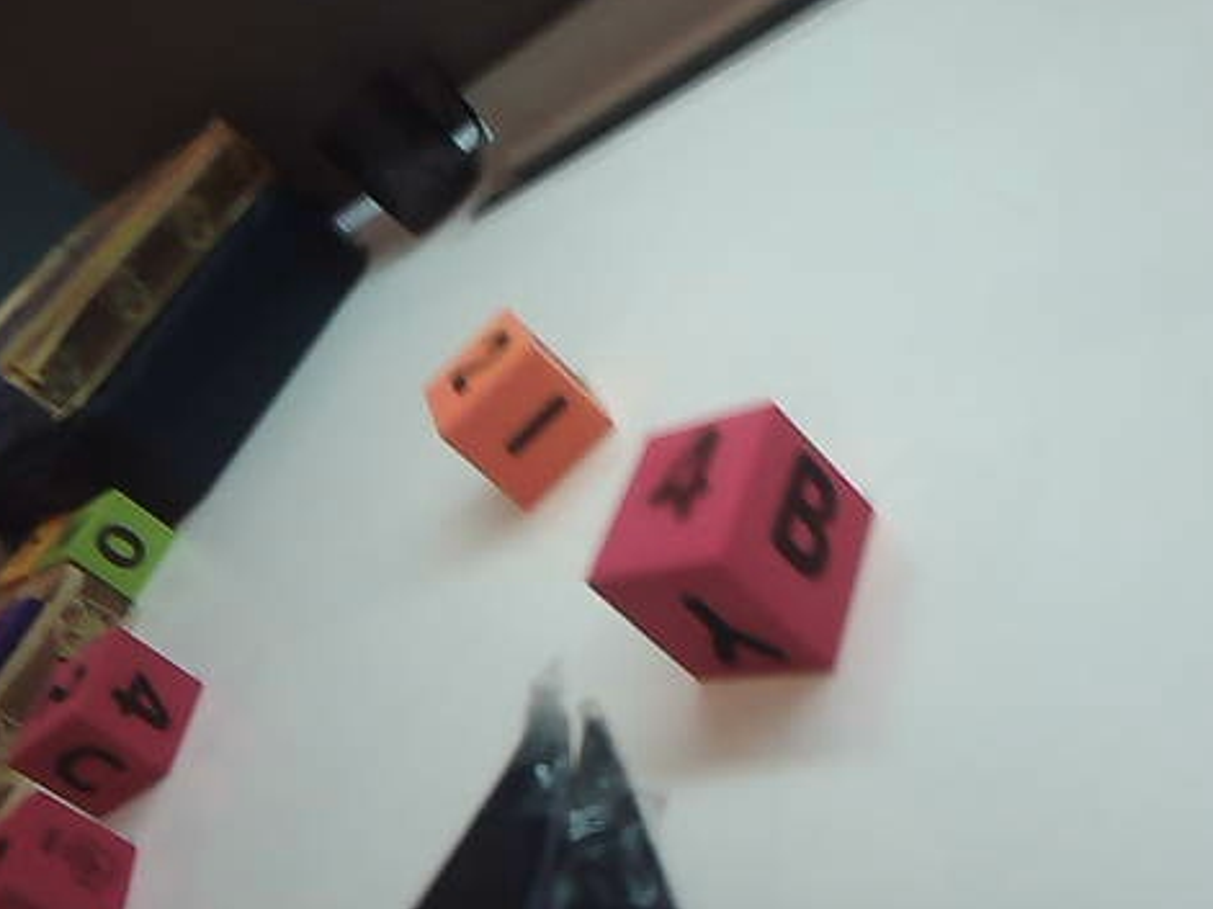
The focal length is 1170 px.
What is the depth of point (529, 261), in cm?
68.5
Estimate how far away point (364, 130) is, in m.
0.852
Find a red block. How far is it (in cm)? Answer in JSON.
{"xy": [45, 858], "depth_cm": 45.0}
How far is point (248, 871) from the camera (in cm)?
42.6
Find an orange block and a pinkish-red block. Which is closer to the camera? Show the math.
Orange block: at (508, 408), depth: about 45.8 cm
Pinkish-red block: at (737, 536), depth: about 29.4 cm
Depths: 29.4 < 45.8
Closer to the camera: pinkish-red block
